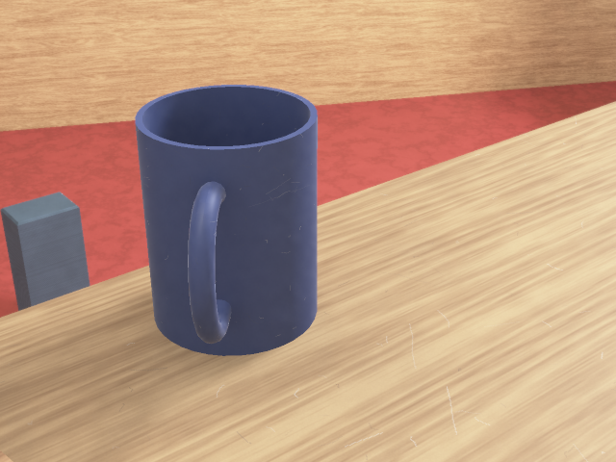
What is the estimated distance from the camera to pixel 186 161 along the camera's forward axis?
1.151ft

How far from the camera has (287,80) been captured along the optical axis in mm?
2825

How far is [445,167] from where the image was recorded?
0.567 meters

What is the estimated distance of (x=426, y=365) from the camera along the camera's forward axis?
38.5 centimetres

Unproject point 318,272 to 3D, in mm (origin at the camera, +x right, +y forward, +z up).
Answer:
(5, 453, -21)

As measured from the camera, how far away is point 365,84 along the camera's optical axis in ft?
9.483

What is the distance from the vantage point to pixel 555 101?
114.66 inches

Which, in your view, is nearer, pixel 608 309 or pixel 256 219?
pixel 256 219

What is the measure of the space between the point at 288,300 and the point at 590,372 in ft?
0.431

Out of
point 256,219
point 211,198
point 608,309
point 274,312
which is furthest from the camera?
point 608,309

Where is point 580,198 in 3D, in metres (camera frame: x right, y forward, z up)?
(0.160, 0.528, 0.019)

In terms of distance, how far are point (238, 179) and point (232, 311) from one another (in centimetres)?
6.1

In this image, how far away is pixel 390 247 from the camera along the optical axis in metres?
0.476

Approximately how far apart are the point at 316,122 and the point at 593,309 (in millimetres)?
161

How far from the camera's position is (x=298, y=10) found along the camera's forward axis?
2730mm

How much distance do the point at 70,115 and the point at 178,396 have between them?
8.142 ft

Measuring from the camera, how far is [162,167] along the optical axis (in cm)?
35.9

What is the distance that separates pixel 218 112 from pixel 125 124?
239.7 cm

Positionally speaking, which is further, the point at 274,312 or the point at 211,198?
the point at 274,312

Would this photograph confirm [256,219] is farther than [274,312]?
No

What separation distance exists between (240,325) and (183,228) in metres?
0.050

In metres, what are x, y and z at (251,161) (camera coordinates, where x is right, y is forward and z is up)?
(-0.022, 0.350, 0.027)

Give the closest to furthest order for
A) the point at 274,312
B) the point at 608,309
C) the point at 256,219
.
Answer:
the point at 256,219
the point at 274,312
the point at 608,309
